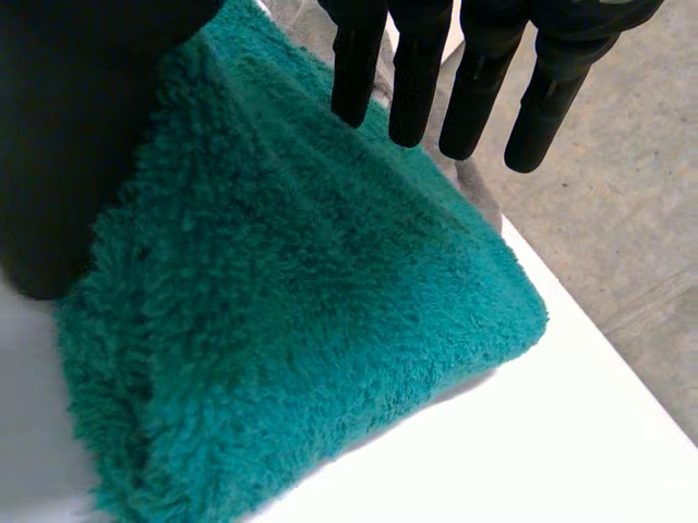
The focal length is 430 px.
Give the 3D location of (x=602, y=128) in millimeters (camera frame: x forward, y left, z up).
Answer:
(647, -391, 198)

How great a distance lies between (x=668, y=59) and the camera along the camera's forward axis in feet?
1.985

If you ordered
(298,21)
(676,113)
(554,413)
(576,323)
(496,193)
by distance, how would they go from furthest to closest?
1. (496,193)
2. (676,113)
3. (576,323)
4. (298,21)
5. (554,413)

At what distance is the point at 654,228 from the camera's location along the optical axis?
1.914 feet

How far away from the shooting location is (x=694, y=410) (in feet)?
1.730

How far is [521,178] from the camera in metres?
0.718

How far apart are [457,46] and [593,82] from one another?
0.271 meters

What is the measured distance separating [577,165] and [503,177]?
11.7cm

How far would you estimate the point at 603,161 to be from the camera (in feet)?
2.099

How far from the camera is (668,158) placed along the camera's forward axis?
0.587 meters

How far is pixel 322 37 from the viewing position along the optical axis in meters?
0.412

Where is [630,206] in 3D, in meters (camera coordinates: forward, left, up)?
(0.607, -0.407, 0.074)

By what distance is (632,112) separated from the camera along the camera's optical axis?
0.625 metres

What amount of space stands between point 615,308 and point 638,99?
0.308 meters

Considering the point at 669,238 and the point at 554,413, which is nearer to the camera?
the point at 554,413

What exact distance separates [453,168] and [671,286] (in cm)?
34.8

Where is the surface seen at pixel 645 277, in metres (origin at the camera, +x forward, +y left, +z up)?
(0.582, -0.410, -0.026)

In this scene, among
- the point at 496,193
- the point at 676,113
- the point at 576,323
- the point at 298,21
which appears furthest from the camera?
the point at 496,193

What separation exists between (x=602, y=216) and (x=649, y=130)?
13.4 cm

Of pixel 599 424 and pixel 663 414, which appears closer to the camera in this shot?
pixel 599 424

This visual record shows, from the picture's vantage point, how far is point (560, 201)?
672 millimetres

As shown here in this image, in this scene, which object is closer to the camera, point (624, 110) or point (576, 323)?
point (576, 323)

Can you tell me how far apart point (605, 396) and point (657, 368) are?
287 mm
